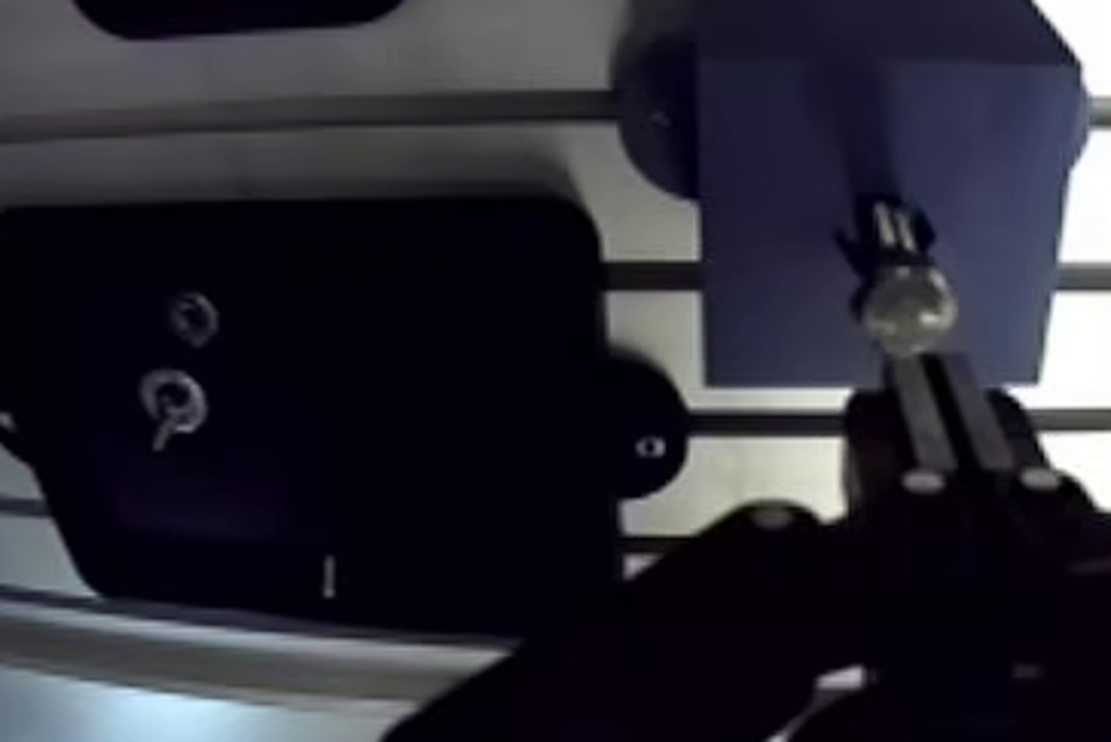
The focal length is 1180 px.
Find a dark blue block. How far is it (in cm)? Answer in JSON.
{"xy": [886, 74], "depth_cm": 21.6}
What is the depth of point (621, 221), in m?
0.314
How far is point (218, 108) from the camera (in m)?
0.301
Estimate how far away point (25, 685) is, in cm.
41.5
